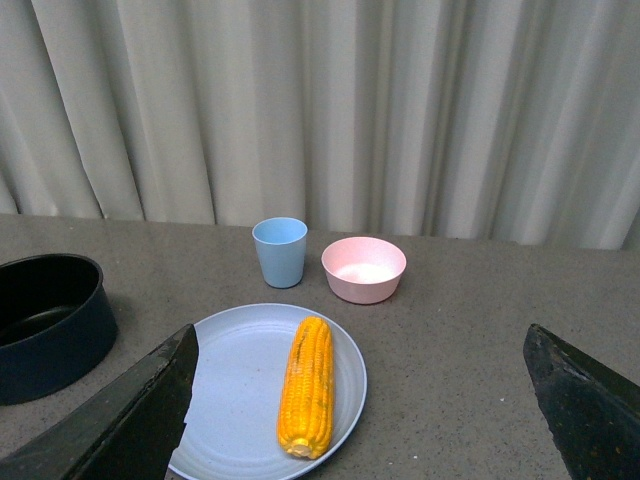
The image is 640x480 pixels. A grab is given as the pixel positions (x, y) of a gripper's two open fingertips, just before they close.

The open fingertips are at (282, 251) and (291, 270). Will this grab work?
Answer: Yes

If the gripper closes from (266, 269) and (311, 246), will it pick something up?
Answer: Yes

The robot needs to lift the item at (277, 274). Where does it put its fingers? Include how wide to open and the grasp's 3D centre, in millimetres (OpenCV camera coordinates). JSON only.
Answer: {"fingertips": [[250, 259], [310, 261]], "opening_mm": 82, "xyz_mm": [-55, 21, 544]}

